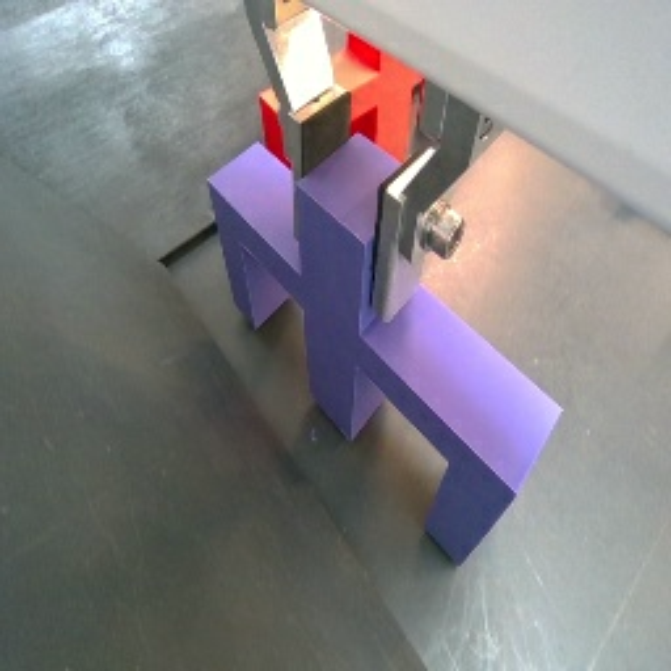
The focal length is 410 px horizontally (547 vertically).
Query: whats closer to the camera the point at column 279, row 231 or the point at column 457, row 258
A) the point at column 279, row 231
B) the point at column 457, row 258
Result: A
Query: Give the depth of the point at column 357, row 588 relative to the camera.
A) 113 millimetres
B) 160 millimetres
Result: B
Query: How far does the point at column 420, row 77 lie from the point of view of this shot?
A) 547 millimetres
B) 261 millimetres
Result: B
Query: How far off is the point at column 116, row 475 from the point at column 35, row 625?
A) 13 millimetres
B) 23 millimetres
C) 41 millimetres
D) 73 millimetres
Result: C
